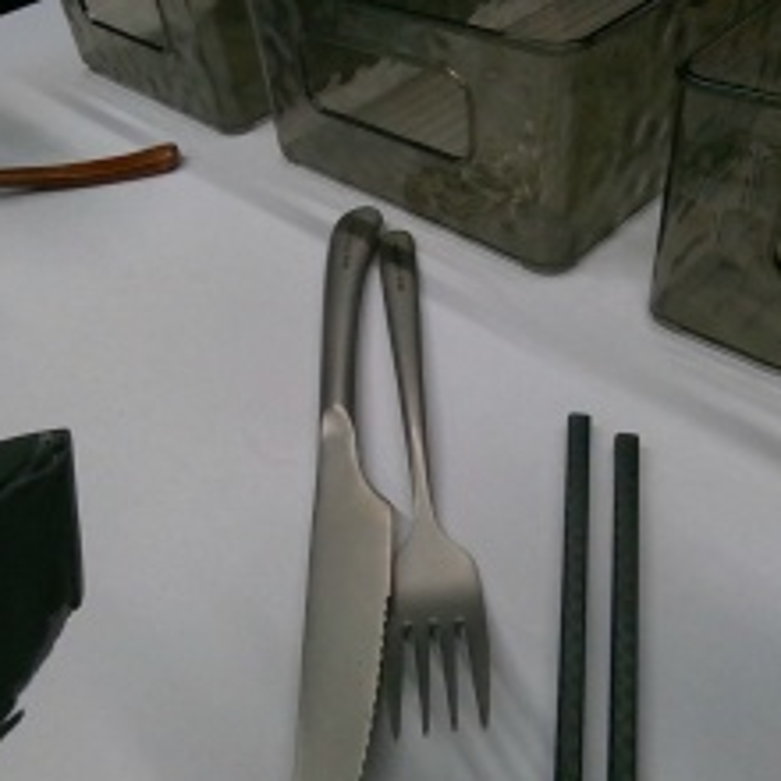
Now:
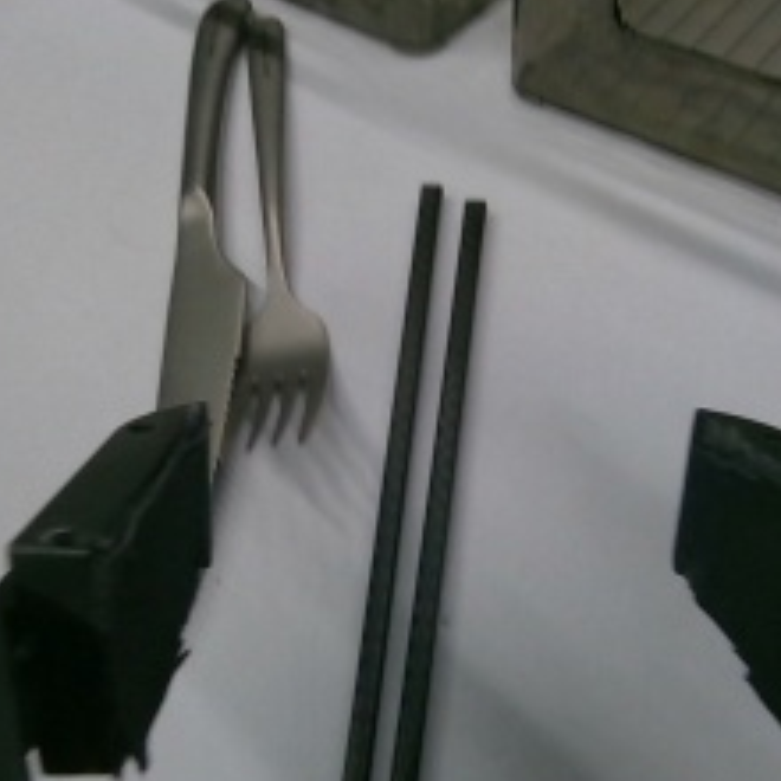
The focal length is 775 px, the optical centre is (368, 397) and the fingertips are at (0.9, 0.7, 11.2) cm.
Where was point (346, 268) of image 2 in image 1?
[493, 500]
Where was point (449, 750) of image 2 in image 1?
out of view
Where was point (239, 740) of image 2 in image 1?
out of view
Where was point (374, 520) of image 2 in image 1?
out of view
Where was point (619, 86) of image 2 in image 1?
[763, 318]
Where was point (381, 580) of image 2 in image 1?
out of view
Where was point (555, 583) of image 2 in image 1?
out of view
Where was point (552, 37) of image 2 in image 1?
[685, 262]
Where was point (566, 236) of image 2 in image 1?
[726, 477]
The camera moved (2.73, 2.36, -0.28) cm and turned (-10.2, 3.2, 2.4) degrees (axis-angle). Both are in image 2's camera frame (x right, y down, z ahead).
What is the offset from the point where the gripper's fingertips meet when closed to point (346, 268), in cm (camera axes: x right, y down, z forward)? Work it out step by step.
In image 1: (493, 500)
Lens distortion: small
Without the rotation = (493, 500) rotated by (10.2, -3.2, -2.4) degrees = (449, 357)
Disparity in x = 449 - 346 = 103 px
Pixels from centre = 449 - 368 = 81 px
Depth = (focal length × move right - pixels from centre × move ahead) / disparity = (775 × 2.73 - 81 × (-0.28)) / 103 = (2115.75 - (-22.68)) / 103 = 2138.43 / 103 = 20.8 cm
Right of the camera = (x - centre x) × depth / focal length = (346 - 368) × 20.8 / 775 = -0.6 cm
Down from the camera = (y - centre y) × depth / focal length = (268 - 397) × 20.8 / 775 = -3.5 cm
Offset = (right, down, depth) - fingertips = (-0.6, -3.5, 20.8) - (0.9, 0.7, 11.2) = (-1.5, -4.2, 9.6) cm
Between the fingers? no
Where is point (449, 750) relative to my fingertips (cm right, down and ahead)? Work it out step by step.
In image 1: out of view, so can't triangulate
Depth ≈ 13.6 cm
Right of the camera = (x - centre x) × depth / focal length = (449 - 368) × 13.6 / 775 = 1.4 cm
Down from the camera = (y - centre y) × depth / focal length = (750 - 397) × 13.6 / 775 = 6.2 cm
Offset = (right, down, depth) - fingertips = (1.4, 6.2, 13.6) - (0.9, 0.7, 11.2) = (0.5, 5.5, 2.4) cm
Between the fingers? no
